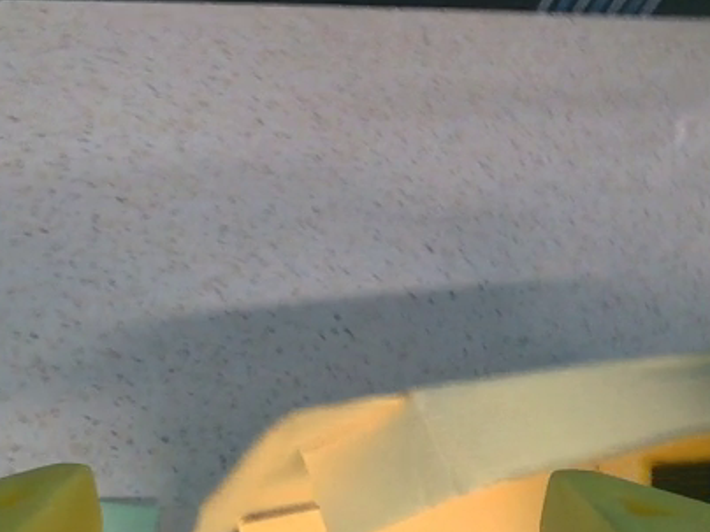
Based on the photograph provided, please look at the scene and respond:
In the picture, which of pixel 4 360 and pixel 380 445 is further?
pixel 4 360

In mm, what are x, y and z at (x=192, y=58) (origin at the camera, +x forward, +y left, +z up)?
(440, 107, 136)

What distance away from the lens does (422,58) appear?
0.505 metres

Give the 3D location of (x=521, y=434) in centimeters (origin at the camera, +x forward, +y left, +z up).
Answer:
(23.3, -5.5, -5.6)

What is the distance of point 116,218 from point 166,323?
0.068m

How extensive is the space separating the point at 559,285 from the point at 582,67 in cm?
22.3

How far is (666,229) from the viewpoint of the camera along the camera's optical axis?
1.572 ft

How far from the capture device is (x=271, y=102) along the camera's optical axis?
438 millimetres

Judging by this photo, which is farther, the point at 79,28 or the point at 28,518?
the point at 79,28

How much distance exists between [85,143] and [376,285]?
18.5 cm

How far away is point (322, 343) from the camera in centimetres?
35.7

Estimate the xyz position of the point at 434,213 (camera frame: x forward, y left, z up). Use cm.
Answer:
(42.6, -4.9, 3.3)

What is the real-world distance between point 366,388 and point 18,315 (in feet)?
0.570

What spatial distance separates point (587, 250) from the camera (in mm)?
446

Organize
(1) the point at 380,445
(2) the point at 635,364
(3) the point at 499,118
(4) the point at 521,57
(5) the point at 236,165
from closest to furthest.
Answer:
(1) the point at 380,445
(2) the point at 635,364
(5) the point at 236,165
(3) the point at 499,118
(4) the point at 521,57

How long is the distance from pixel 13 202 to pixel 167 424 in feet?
0.479

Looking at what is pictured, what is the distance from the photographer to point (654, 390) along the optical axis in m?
0.263

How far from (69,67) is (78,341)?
18.6cm

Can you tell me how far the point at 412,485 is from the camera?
22.5 centimetres

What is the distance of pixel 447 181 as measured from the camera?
444mm

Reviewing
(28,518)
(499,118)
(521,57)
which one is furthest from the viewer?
(521,57)

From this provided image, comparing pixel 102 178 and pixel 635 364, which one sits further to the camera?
pixel 102 178

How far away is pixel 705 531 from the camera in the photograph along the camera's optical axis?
74 mm
